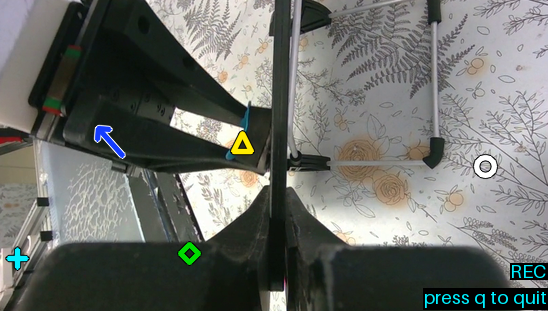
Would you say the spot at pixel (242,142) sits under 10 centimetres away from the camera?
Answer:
No
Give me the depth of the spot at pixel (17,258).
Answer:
87.6 centimetres
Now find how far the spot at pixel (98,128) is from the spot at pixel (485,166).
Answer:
25.3 centimetres
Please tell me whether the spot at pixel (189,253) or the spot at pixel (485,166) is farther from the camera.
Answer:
The spot at pixel (485,166)
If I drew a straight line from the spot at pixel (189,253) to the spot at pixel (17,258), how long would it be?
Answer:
116.3 centimetres
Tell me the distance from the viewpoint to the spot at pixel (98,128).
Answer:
12.5 centimetres
